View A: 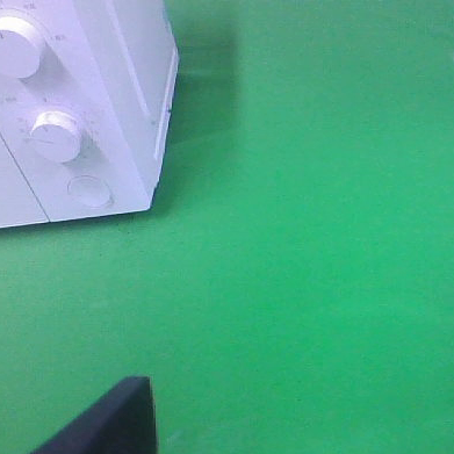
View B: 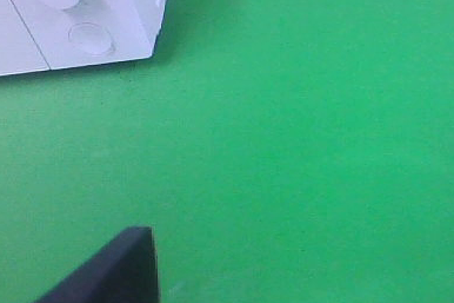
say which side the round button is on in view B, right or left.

Left.

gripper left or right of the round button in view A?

Right.

